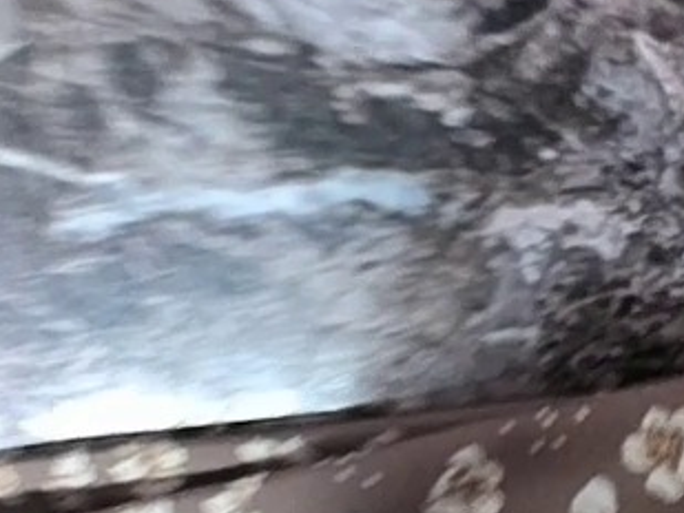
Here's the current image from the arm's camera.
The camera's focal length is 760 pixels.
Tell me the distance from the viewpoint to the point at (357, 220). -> 8.2 centimeters
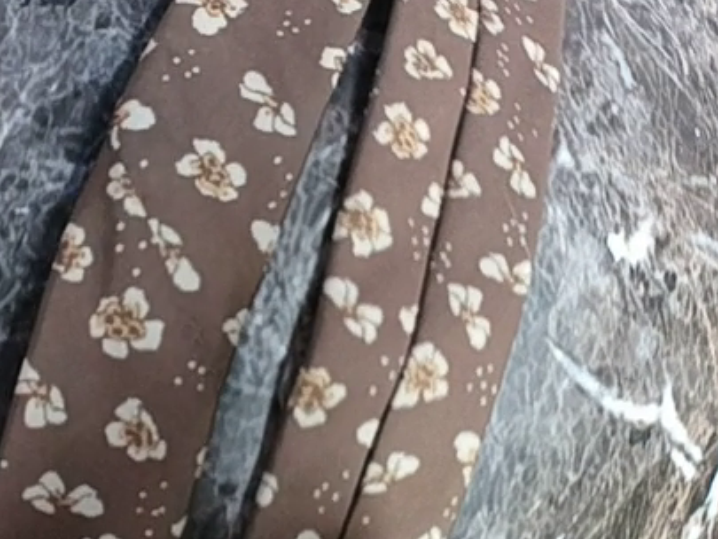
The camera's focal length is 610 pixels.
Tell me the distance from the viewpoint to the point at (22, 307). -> 8.6 centimeters
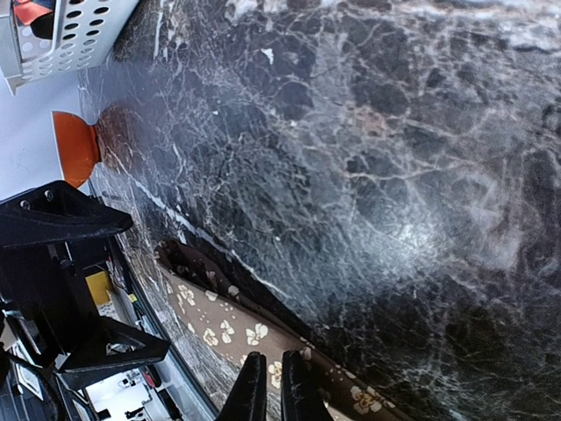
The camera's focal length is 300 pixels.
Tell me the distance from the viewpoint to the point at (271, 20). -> 7.0 centimeters
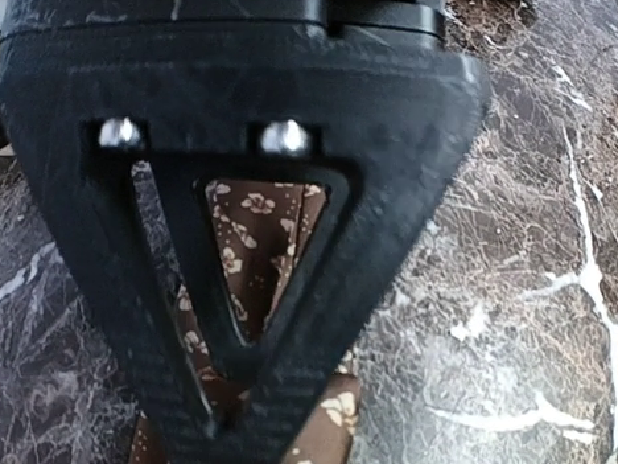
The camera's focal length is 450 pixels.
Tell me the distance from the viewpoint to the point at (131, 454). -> 11.6 centimeters
